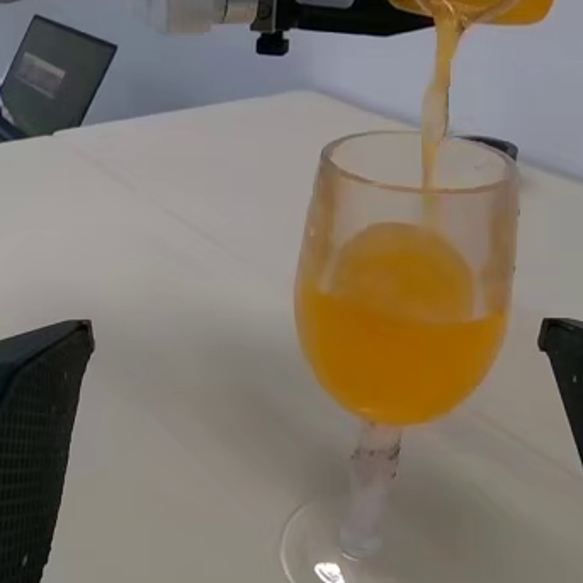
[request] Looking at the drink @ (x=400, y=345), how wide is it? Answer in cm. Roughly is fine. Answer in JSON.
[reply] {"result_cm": 6}
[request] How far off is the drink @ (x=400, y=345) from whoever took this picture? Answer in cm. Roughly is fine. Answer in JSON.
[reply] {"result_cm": 19}
